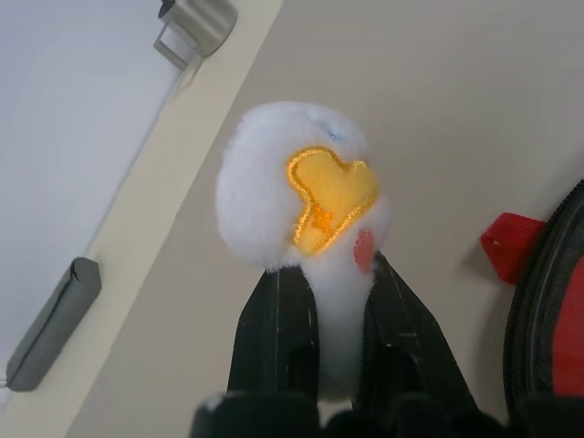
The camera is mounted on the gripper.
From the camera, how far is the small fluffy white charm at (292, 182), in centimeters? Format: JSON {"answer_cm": 7.7}
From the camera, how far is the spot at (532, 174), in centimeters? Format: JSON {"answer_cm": 15.1}
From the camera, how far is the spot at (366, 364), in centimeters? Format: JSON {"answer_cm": 6.6}
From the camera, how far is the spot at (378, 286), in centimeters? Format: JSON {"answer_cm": 7.1}
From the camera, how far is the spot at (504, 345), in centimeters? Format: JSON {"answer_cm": 12.4}
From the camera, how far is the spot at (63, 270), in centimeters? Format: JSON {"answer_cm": 51.5}
